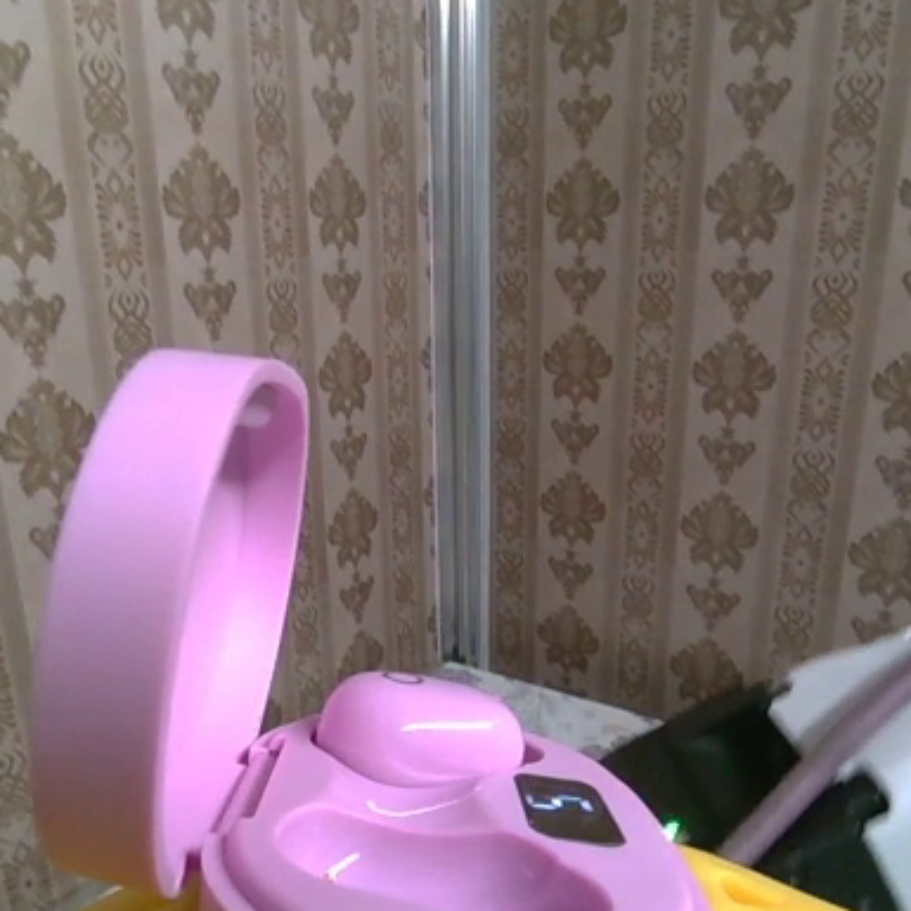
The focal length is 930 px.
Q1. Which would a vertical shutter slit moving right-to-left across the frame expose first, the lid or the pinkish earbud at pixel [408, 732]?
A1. The pinkish earbud

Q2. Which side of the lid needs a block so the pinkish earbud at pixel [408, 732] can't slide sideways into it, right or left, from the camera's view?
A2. Right

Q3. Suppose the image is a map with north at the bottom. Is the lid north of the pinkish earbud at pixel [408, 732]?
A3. No

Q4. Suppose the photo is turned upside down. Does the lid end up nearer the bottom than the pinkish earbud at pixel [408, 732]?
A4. Yes

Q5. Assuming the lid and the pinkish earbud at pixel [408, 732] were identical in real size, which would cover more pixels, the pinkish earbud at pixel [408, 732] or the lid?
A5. The lid

